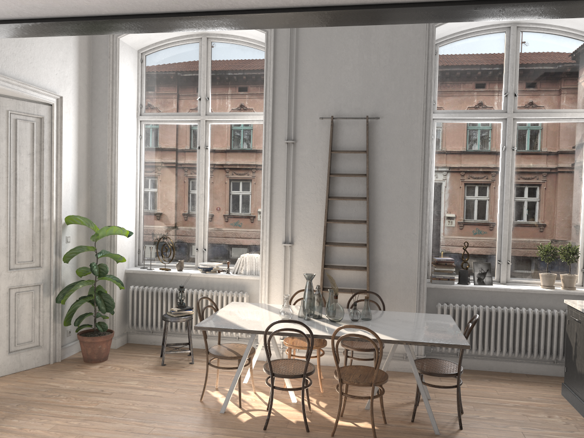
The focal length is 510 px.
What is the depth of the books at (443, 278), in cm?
579.4
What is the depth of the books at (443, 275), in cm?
580.6
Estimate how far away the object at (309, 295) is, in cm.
474.5
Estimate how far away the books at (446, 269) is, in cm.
580.5
